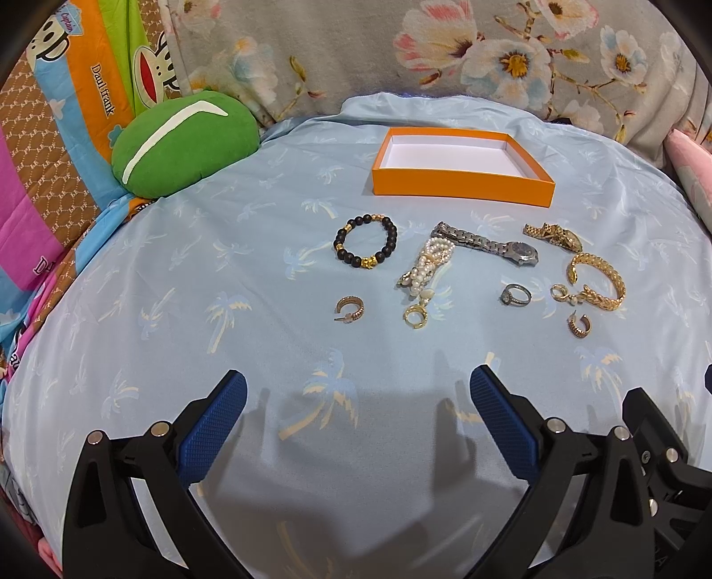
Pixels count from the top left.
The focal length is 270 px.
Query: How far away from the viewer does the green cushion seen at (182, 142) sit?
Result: About 42cm from the camera.
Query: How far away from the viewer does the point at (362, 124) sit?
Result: About 48cm from the camera.
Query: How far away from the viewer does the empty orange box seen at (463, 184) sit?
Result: About 26cm from the camera.
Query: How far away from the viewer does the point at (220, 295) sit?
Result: About 20cm from the camera.
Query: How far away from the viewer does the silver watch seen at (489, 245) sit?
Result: About 20cm from the camera.
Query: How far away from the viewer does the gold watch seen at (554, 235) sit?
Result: About 20cm from the camera.
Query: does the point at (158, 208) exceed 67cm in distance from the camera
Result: No.
